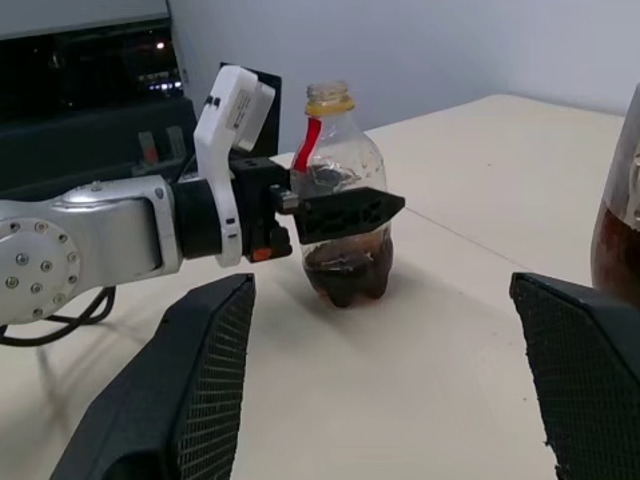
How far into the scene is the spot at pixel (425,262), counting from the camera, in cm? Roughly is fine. 41 cm.
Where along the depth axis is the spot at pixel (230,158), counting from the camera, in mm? 325 mm.
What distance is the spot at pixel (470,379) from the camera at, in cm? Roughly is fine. 30 cm.
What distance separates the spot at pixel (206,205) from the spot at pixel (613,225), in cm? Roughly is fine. 21 cm.
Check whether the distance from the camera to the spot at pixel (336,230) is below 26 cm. Nope.
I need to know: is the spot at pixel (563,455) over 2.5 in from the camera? Yep.
